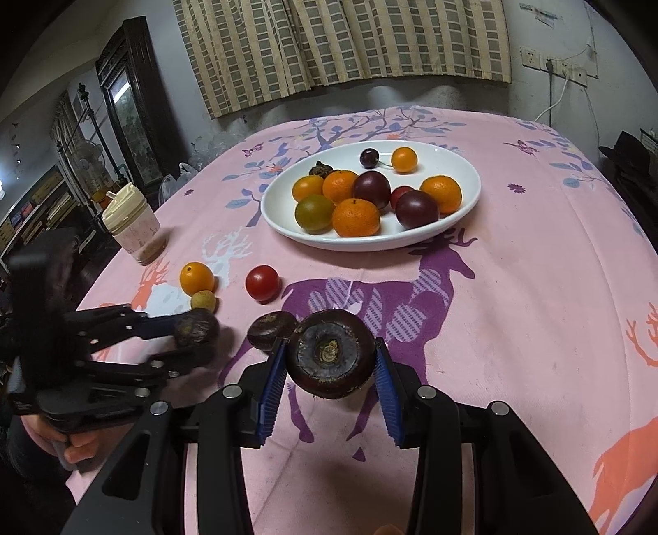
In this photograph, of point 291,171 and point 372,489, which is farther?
point 291,171

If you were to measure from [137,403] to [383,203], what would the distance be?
257mm

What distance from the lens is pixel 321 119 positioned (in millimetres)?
606

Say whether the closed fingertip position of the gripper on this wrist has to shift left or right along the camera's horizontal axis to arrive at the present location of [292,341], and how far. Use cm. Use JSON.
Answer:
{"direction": "left", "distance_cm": 1.9}

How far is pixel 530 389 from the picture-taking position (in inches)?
4.42

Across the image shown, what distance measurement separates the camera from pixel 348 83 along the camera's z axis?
839 millimetres

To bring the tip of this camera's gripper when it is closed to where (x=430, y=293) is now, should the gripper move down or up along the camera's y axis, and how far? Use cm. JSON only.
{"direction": "up", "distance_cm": 2.6}

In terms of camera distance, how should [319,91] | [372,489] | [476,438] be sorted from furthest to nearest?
[319,91] → [372,489] → [476,438]

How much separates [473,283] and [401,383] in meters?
0.13

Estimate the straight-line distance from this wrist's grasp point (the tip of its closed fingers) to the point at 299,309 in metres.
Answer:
0.08

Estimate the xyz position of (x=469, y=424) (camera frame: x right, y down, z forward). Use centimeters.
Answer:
(4.5, 4.7, 6.4)

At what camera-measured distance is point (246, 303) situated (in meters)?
0.23

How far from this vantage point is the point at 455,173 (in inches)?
10.50

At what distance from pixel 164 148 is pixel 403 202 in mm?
1645

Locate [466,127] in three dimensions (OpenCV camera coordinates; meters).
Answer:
(0.289, -0.324, 0.410)

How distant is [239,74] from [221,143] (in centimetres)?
37.5

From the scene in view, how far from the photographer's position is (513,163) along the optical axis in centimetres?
28.9

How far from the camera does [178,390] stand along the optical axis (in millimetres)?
173

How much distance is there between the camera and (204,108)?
3.588 ft

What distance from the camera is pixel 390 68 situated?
685mm

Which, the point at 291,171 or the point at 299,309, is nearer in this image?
the point at 299,309

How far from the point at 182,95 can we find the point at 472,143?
63.22 inches

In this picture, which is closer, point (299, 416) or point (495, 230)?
point (299, 416)

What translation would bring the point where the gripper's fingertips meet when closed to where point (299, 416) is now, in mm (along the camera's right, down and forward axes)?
(-22, 52, 18)

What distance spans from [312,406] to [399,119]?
56.3 centimetres

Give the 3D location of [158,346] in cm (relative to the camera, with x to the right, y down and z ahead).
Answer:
(-17.8, 6.8, 21.2)

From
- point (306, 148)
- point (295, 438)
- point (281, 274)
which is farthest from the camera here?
point (306, 148)
